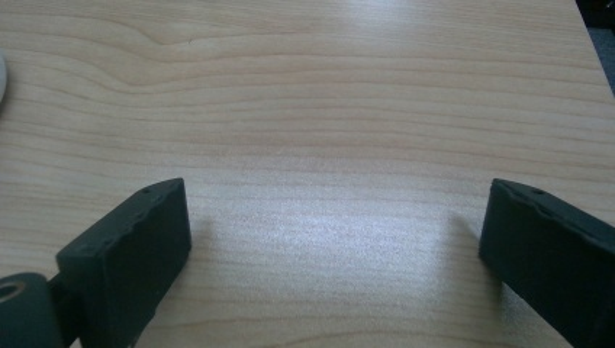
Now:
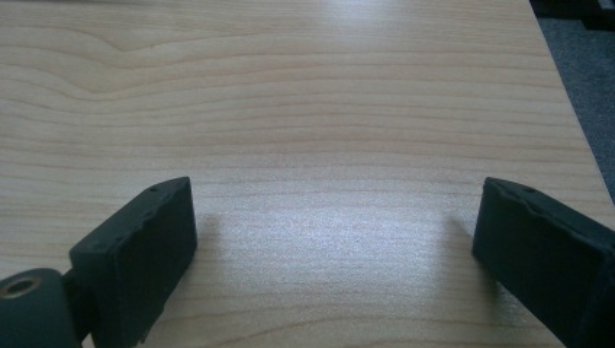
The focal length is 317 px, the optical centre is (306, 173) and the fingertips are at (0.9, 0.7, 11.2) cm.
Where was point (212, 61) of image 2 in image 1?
[250, 59]
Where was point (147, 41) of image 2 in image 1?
[184, 35]
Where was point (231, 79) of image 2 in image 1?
[269, 78]
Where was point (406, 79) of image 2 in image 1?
[448, 86]
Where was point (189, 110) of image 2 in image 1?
[226, 108]
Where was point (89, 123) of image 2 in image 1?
[126, 116]
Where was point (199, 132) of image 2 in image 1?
[236, 131]
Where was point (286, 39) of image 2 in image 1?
[326, 40]
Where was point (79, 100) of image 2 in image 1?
[116, 92]
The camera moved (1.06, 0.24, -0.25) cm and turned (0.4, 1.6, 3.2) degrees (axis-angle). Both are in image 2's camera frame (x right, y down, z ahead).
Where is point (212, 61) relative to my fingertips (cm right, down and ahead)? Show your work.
Match in image 1: (250, 59)
Lens distortion: small
Without the rotation = (250, 59) rotated by (-0.4, -1.6, -3.2) degrees = (235, 64)
Disparity in x = 235 - 212 = 23 px
Pixels from centre = 235 - 306 = -71 px
Depth = (focal length × move right - pixels from centre × move ahead) / disparity = (317 × 1.06 - (-71) × (-0.25)) / 23 = (336.02 - 17.75) / 23 = 318.27 / 23 = 13.8 cm
Right of the camera = (x - centre x) × depth / focal length = (212 - 306) × 13.8 / 317 = -4.1 cm
Down from the camera = (y - centre y) × depth / focal length = (61 - 173) × 13.8 / 317 = -4.9 cm
Offset = (right, down, depth) - fingertips = (-4.1, -4.9, 13.8) - (0.9, 0.7, 11.2) = (-5.0, -5.6, 2.6) cm
Between the fingers? no
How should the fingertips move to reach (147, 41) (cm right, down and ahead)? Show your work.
Match in image 1: (184, 35)
Lens distortion: small
Without the rotation = (184, 35) rotated by (-0.4, -1.6, -3.2) degrees = (167, 43)
Disparity in x = 167 - 147 = 20 px
Pixels from centre = 167 - 306 = -139 px
Depth = (focal length × move right - pixels from centre × move ahead) / disparity = (317 × 1.06 - (-139) × (-0.25)) / 20 = (336.02 - 34.75) / 20 = 301.27 / 20 = 15.1 cm
Right of the camera ≈ -7.7 cm
Down from the camera ≈ -6.4 cm
Offset = (right, down, depth) - fingertips = (-7.7, -6.4, 15.1) - (0.9, 0.7, 11.2) = (-8.6, -7.1, 3.9) cm
Between the fingers? no
